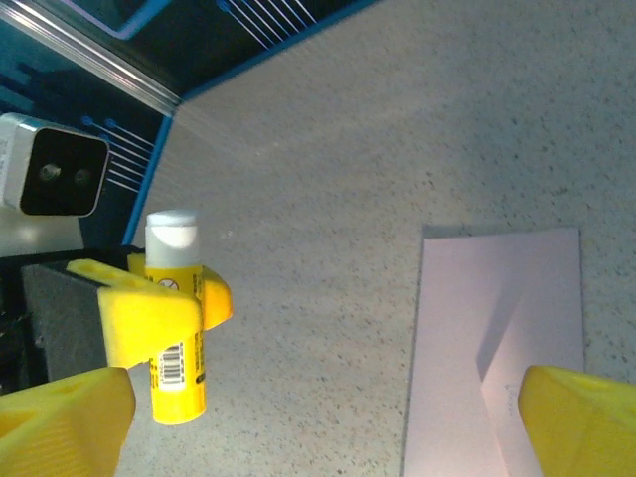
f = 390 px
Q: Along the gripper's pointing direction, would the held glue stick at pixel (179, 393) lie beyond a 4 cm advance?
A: yep
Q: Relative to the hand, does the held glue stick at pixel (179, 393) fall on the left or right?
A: Left, that's it.
